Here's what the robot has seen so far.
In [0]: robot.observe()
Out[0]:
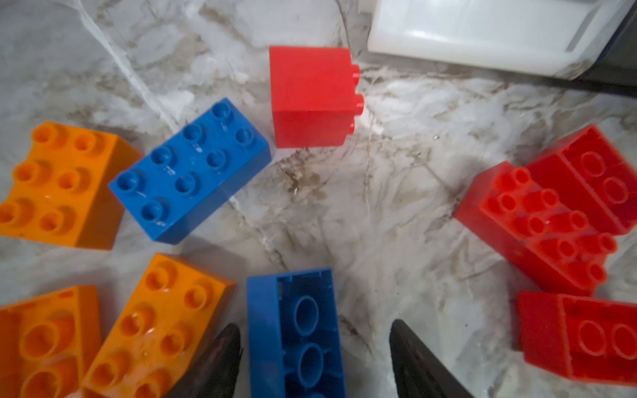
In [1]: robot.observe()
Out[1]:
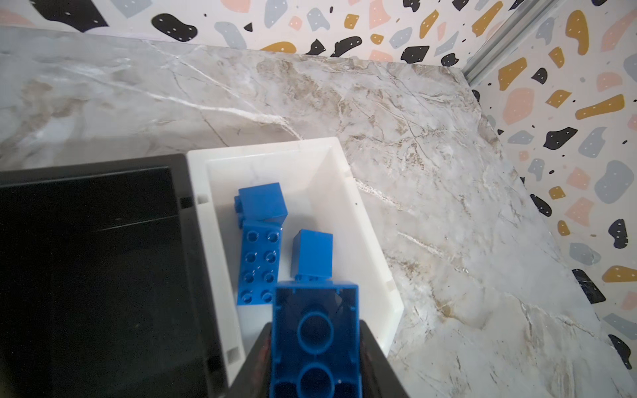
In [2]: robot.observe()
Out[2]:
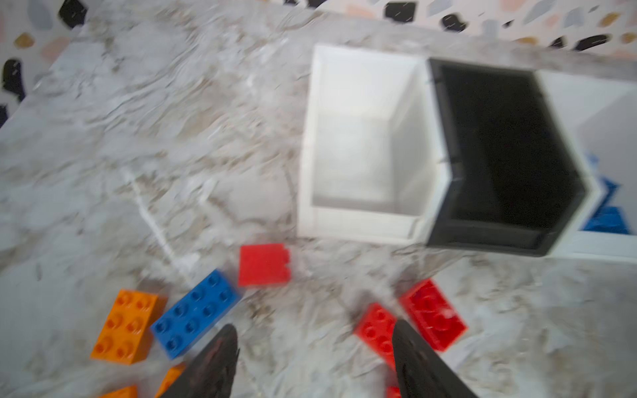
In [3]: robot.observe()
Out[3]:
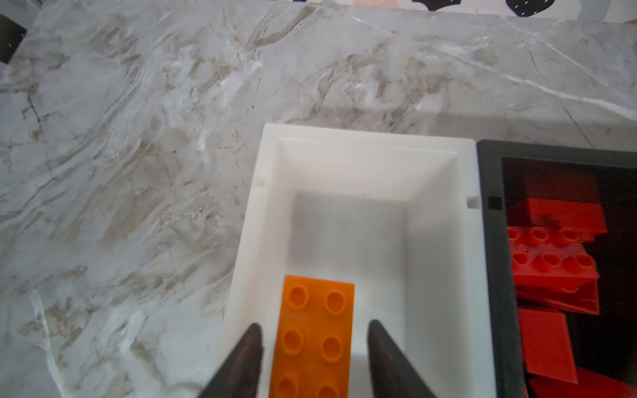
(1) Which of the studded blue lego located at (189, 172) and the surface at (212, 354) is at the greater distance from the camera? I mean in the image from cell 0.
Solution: the studded blue lego located at (189, 172)
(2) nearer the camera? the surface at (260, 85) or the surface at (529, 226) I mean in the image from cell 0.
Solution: the surface at (529, 226)
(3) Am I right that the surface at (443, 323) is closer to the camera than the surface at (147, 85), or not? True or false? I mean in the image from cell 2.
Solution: true
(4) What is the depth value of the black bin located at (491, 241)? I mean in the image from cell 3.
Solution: 10.8 cm
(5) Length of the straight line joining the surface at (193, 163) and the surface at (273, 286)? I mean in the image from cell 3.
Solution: 14.1 cm
